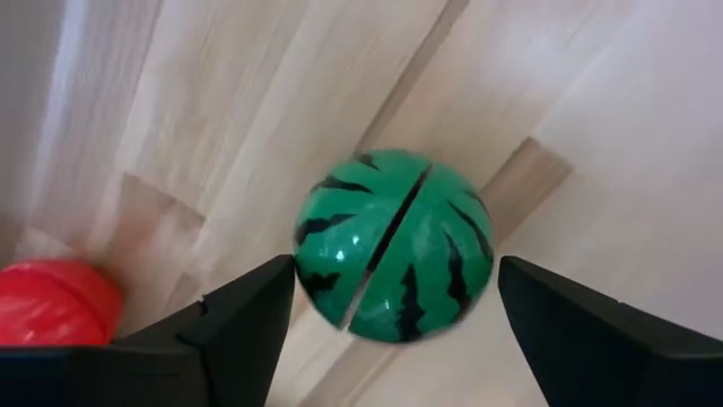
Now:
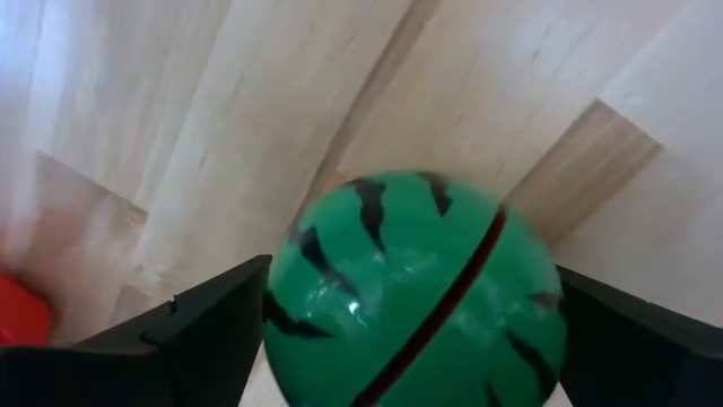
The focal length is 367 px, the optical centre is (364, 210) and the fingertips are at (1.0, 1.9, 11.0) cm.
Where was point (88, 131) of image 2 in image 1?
[165, 156]
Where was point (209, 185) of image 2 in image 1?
[256, 195]
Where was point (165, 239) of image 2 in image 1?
[218, 236]
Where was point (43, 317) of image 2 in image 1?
[116, 301]
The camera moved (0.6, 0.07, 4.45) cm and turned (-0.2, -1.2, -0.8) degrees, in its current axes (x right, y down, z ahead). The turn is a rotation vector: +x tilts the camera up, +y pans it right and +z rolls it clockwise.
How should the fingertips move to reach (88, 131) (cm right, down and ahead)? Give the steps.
Match in image 1: (165, 156)
Lens distortion: small
Corrected for the turn = (165, 156) rotated by (0.2, 1.2, 0.8) degrees = (176, 153)
Shift in x = 176 - 88 = 88 px
Pixels from centre = 176 - 364 = -188 px
Depth = (focal length × move right - pixels from centre × move ahead) / shift = (367 × 0.6 - (-188) × 4.45) / 88 = (220.2 - (-836.6)) / 88 = 1056.8 / 88 = 12.0 cm
Right of the camera = (x - centre x) × depth / focal length = (88 - 364) × 12.0 / 367 = -9.0 cm
Down from the camera = (y - centre y) × depth / focal length = (131 - 210) × 12.0 / 367 = -2.6 cm
Offset = (right, down, depth) - fingertips = (-9.0, -2.6, 12.0) - (1.0, 1.9, 11.0) = (-10.0, -4.5, 1.0) cm
Between the fingers? no
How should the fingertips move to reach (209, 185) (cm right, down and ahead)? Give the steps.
Match in image 1: (256, 195)
Lens distortion: small
Corrected for the turn = (256, 195) rotated by (0.2, 1.2, 0.8) degrees = (265, 192)
Shift in x = 265 - 209 = 56 px
Pixels from centre = 265 - 364 = -99 px
Depth = (focal length × move right - pixels from centre × move ahead) / shift = (367 × 0.6 - (-99) × 4.45) / 56 = (220.2 - (-440.55)) / 56 = 660.75 / 56 = 11.8 cm
Right of the camera = (x - centre x) × depth / focal length = (209 - 364) × 11.8 / 367 = -5.0 cm
Down from the camera = (y - centre y) × depth / focal length = (185 - 210) × 11.8 / 367 = -0.8 cm
Offset = (right, down, depth) - fingertips = (-5.0, -0.8, 11.8) - (1.0, 1.9, 11.0) = (-6.0, -2.7, 0.8) cm
Between the fingers? no
